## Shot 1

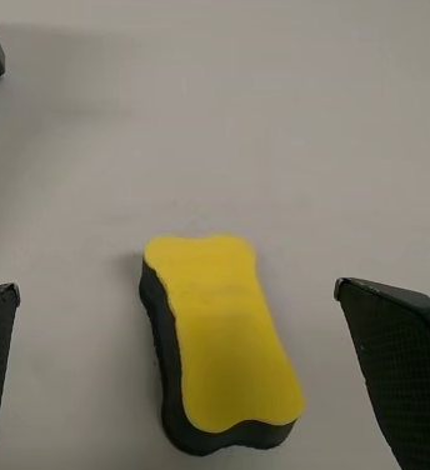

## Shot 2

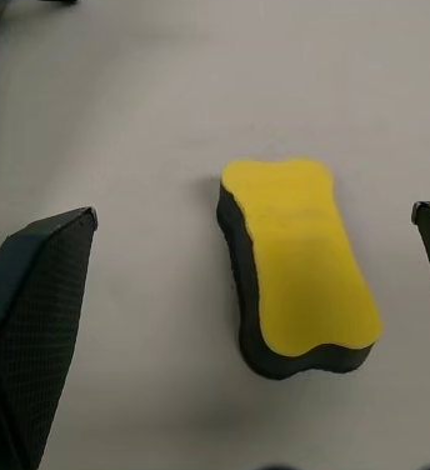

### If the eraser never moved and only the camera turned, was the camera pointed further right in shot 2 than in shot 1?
no

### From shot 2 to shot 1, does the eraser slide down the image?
yes

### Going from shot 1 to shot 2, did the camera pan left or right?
left

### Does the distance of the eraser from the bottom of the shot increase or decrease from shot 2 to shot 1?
decrease

